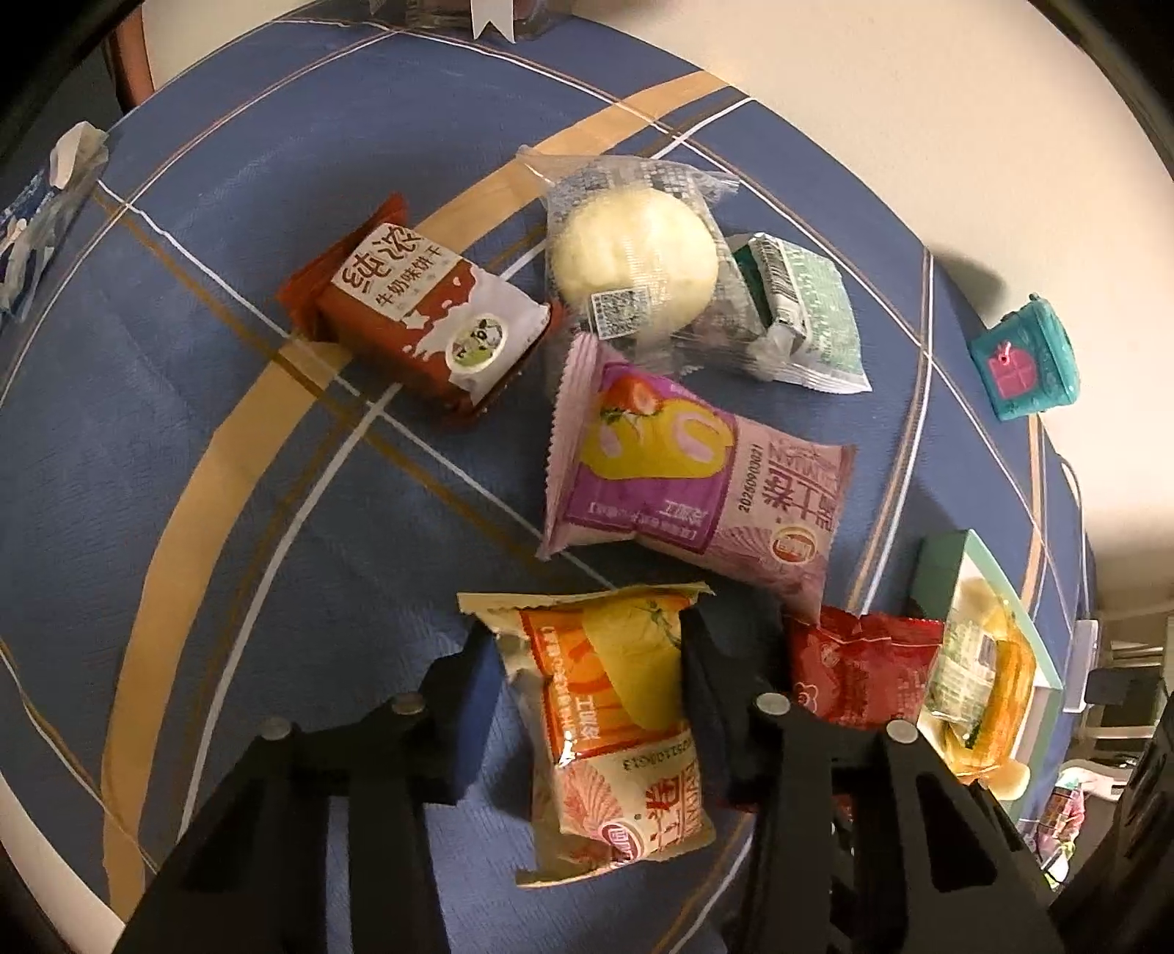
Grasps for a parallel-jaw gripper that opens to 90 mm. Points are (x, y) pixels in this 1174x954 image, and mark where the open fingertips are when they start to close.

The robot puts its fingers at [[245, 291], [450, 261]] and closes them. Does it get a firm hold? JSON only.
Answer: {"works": false, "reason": "slips"}

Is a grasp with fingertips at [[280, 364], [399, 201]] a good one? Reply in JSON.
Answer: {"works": true}

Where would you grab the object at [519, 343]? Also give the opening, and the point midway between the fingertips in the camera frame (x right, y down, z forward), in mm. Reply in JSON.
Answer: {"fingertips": [[326, 395], [462, 247]], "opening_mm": 70, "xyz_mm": [-60, -62, 127]}

